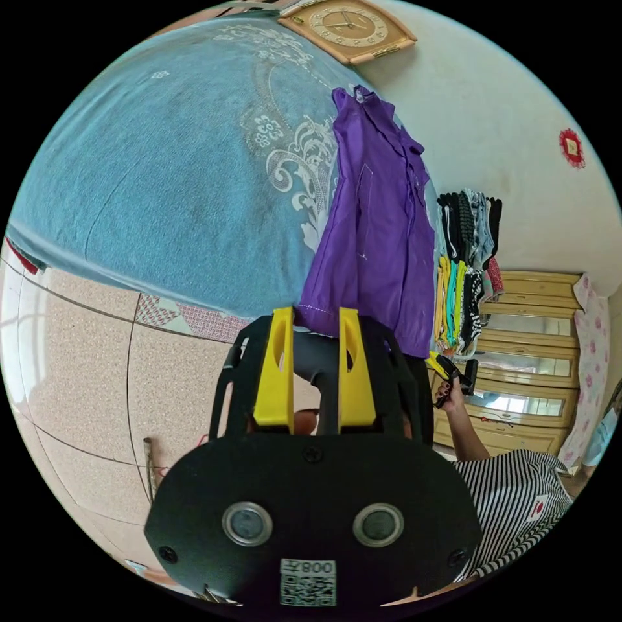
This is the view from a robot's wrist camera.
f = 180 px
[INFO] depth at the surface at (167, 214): 0.10 meters
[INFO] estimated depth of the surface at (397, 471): 0.04 meters
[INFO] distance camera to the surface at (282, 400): 0.07 meters
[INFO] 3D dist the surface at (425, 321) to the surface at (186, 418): 1.00 meters
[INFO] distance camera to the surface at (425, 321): 0.55 meters
